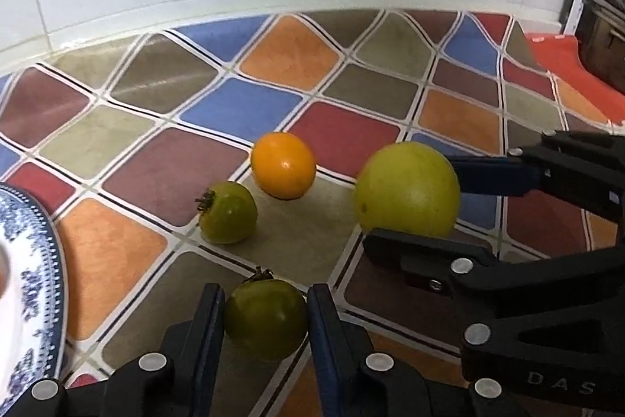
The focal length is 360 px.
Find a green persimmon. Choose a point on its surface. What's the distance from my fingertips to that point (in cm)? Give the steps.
Where the fingertips would meet: pixel (264, 296), depth ≈ 13.1 cm
Green persimmon: pixel (267, 319), depth ≈ 10.8 cm
Forward = object depth - fingertip depth = 10.8 - 13.1 = -2.3 cm
Right of the fingertips ≈ 0.1 cm
Down from the fingertips ≈ 0.2 cm
Straight-line distance = √(forward² + right² + down²) = √((-2.3)² + 0.1² + 0.2²) = 2.3 cm
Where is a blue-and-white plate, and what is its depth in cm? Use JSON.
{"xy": [33, 273], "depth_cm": 15.0}
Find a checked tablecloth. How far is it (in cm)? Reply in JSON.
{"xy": [163, 173], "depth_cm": 21.0}
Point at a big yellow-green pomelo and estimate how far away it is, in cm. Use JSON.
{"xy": [407, 191], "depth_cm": 13.7}
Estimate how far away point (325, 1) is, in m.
0.299
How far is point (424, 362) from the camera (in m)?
0.133
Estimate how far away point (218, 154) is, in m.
0.222
